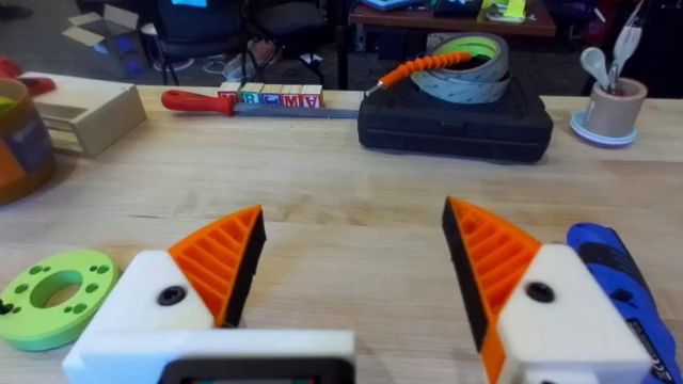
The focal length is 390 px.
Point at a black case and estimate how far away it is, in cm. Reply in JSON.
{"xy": [411, 122], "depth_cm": 47.5}
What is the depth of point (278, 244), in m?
0.385
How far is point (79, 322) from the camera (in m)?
0.301
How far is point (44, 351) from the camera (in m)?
0.299
